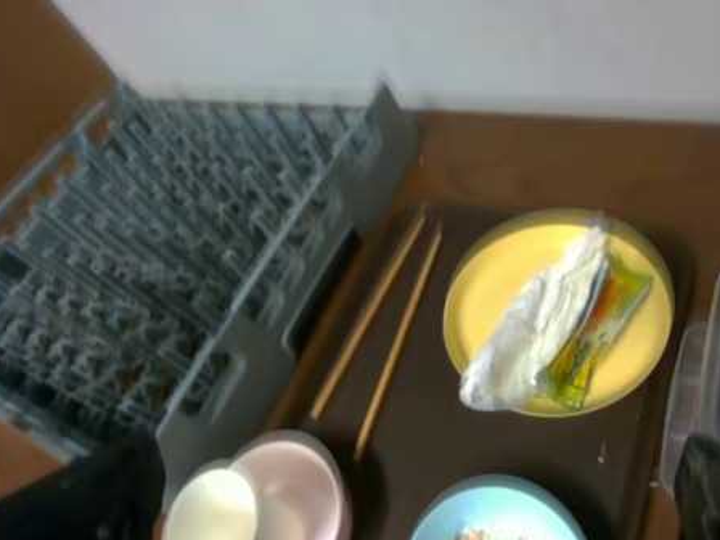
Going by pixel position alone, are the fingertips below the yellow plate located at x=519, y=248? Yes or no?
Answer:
yes
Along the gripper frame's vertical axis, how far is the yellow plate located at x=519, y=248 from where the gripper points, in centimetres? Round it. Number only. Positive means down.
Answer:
10
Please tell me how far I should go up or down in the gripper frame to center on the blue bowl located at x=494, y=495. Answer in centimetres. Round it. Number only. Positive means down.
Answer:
22
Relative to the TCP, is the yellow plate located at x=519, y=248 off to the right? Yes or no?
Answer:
yes
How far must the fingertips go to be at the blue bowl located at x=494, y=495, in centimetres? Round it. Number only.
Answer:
30
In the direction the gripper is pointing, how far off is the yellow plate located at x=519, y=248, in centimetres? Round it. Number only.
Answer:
39
